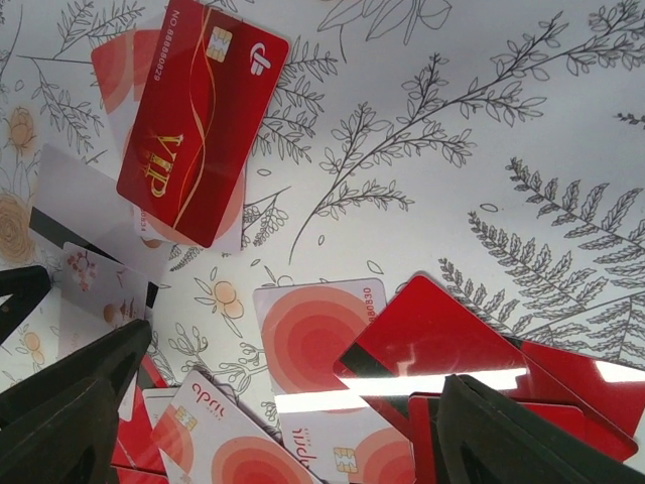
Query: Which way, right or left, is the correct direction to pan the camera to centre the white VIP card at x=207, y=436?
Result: left
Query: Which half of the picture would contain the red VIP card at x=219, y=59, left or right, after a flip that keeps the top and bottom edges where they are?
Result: right
